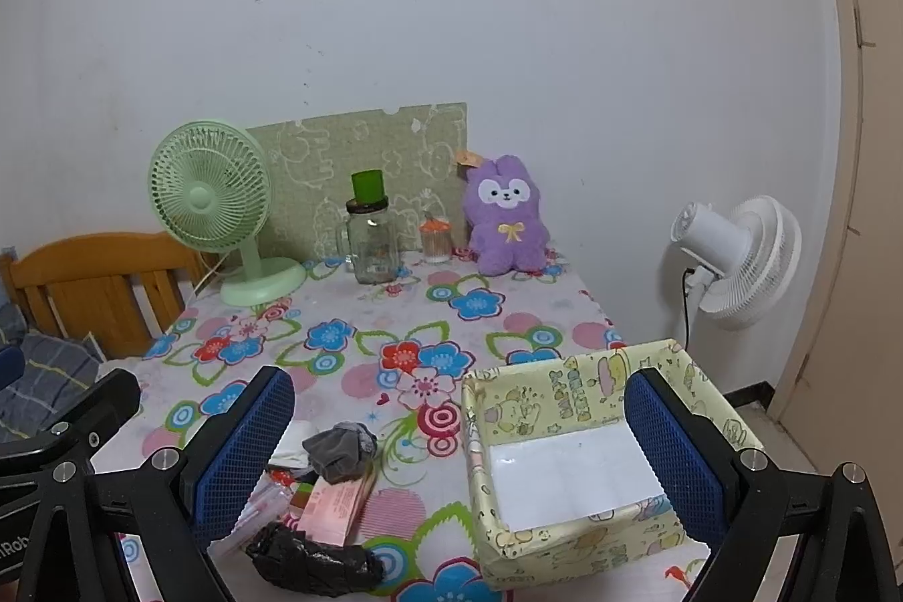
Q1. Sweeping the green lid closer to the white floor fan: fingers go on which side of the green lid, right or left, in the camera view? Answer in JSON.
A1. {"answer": "left"}

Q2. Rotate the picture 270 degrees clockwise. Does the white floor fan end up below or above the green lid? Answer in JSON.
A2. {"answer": "above"}

